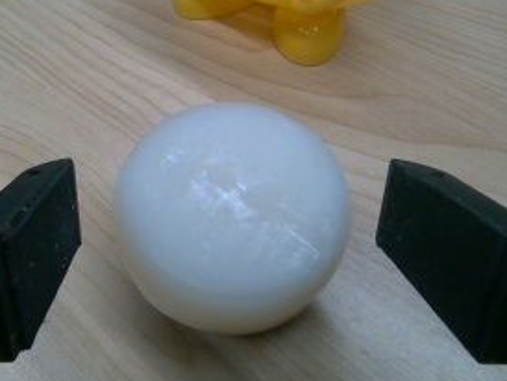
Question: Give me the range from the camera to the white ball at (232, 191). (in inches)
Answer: 4.0 in.

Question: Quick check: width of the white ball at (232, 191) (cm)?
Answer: 5.9 cm.

